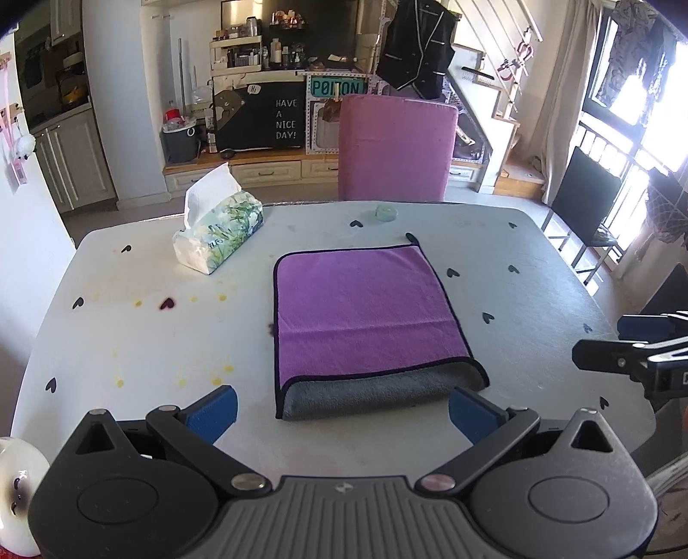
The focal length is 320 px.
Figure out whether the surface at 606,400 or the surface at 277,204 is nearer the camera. The surface at 606,400
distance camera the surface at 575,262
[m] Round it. About 1.5m
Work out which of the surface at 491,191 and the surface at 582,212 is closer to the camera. The surface at 582,212
